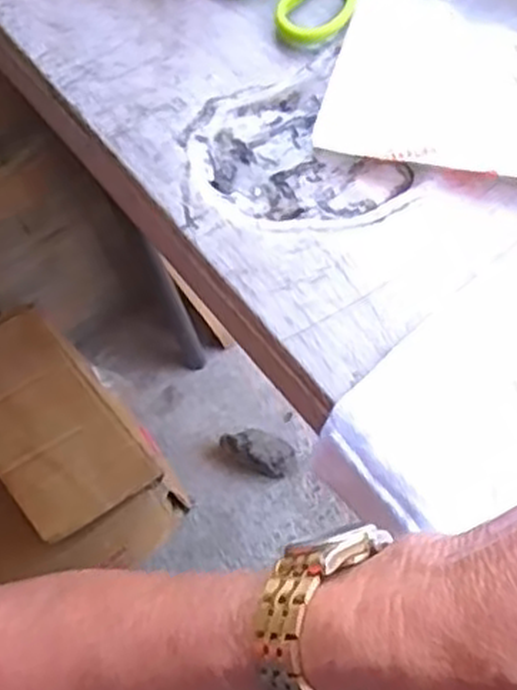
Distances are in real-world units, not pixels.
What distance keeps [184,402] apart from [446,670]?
3.081 feet

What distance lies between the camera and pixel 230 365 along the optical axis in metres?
1.109

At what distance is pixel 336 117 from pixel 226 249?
7.3cm

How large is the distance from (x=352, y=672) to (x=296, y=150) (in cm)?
22.0

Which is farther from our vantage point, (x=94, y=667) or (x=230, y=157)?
(x=230, y=157)

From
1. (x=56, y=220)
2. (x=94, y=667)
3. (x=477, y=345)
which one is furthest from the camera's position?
(x=56, y=220)

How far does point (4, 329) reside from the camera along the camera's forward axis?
94.2cm

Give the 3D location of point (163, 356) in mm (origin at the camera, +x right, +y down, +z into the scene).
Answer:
(-128, 15, 1130)

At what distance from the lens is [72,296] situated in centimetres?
104.4

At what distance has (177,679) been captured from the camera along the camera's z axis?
0.771 feet

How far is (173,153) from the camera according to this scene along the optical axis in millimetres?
347

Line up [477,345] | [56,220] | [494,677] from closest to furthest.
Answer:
[494,677]
[477,345]
[56,220]

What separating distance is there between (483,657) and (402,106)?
0.741 ft

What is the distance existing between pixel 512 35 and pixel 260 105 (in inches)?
4.35

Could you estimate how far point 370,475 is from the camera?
0.947ft

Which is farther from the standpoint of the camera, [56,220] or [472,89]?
[56,220]

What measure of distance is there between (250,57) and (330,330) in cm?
13.6

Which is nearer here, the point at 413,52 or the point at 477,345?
the point at 477,345

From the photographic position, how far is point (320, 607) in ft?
0.690

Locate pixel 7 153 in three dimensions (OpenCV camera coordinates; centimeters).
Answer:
(-23.6, -18.2, 79.8)

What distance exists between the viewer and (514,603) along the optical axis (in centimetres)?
17.7

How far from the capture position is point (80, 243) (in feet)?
3.213

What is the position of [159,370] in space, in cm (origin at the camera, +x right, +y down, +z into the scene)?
(-13.4, 3.5, 112.8)
